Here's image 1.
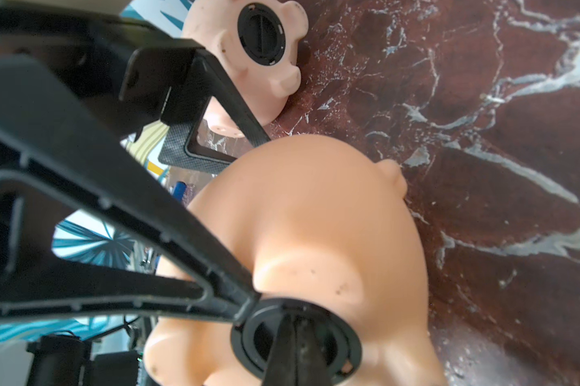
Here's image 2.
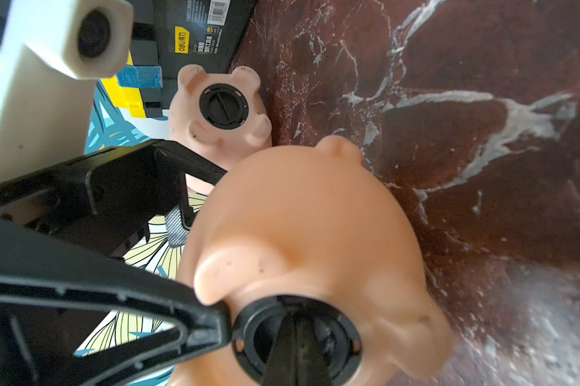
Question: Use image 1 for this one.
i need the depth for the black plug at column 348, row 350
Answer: 3.3 in.

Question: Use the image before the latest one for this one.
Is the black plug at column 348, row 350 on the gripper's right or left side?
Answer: Right.

